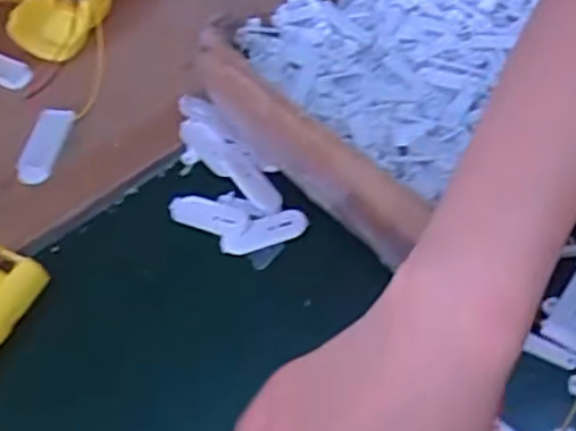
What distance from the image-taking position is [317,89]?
16.78 inches

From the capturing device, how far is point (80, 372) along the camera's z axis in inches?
14.83

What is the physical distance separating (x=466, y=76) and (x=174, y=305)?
0.22 meters

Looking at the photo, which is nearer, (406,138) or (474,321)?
(474,321)

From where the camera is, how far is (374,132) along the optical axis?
40.5cm

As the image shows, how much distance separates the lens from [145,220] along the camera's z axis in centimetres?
43.4

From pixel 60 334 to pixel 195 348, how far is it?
0.07 meters

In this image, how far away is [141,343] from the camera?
15.20 inches

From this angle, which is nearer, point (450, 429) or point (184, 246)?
point (450, 429)

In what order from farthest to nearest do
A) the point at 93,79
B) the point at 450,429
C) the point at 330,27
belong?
the point at 93,79 > the point at 330,27 > the point at 450,429

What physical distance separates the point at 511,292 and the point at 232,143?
0.807 feet

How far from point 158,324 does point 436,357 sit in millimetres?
182

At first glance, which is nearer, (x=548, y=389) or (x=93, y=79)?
(x=548, y=389)

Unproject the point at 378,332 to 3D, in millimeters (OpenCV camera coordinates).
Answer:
(33, 43, 269)

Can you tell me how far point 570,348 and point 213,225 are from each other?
0.20 m

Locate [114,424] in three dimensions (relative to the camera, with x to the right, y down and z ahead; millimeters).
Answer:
(-86, 103, 363)

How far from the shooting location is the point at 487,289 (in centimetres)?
25.9

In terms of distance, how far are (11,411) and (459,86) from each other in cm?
30.9

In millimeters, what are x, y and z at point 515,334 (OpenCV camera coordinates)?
(79, 41, 257)

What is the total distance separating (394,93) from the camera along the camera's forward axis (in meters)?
0.44

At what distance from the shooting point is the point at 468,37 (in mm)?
465

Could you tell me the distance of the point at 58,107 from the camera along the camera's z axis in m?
0.48

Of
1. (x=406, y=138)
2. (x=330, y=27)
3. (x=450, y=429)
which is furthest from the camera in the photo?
(x=330, y=27)
